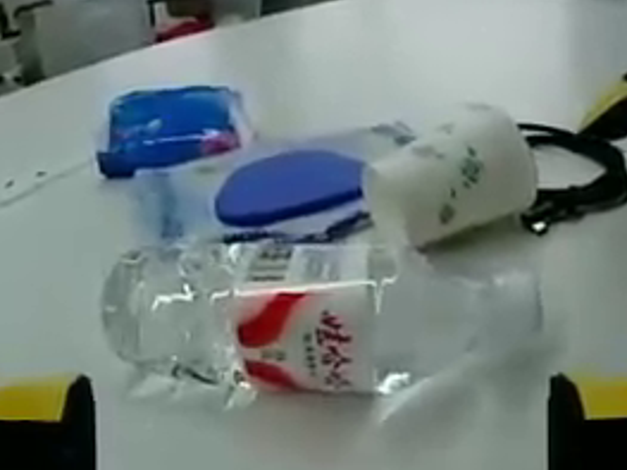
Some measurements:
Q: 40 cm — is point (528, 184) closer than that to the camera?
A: Yep.
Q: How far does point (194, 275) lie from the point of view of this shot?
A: 19.7 cm.
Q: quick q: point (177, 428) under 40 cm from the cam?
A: Yep.
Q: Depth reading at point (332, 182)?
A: 34.3 cm.
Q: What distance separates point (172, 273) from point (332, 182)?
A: 16.8 cm.
